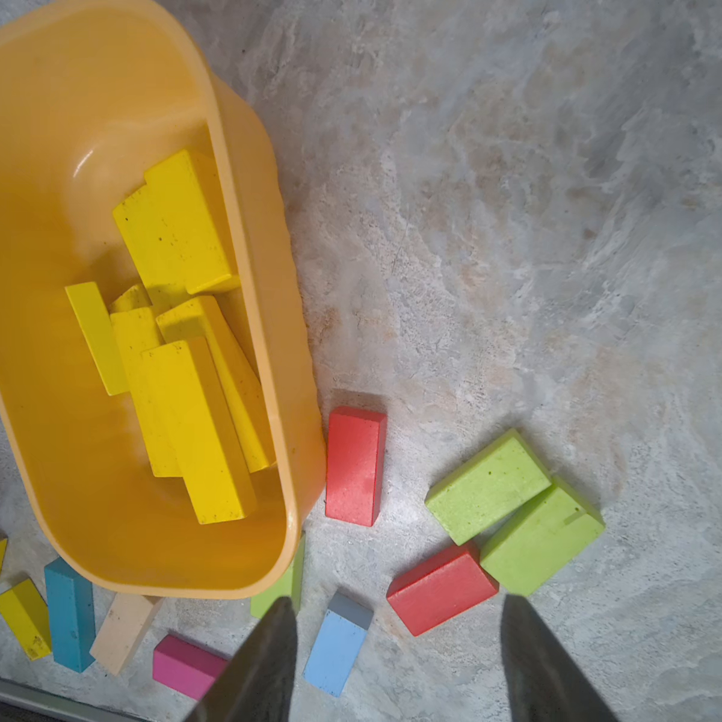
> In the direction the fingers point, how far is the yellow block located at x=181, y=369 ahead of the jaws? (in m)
0.117 m.
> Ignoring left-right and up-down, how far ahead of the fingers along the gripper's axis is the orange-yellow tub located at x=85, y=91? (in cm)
17.1 cm.
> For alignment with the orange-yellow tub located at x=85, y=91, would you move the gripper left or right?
Left.
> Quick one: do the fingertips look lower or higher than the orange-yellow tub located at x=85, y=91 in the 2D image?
Lower.
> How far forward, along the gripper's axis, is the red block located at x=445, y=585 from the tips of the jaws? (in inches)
3.6 in.
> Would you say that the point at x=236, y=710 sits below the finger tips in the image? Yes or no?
Yes.
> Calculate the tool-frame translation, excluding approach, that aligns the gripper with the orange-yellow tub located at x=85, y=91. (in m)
Left by 0.157 m; up by 0.116 m.
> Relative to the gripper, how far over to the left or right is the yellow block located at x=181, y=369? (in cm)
Left by 11.1 cm.
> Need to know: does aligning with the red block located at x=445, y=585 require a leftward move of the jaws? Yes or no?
No.
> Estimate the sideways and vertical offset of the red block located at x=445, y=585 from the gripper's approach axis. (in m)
Right by 0.023 m; down by 0.112 m.
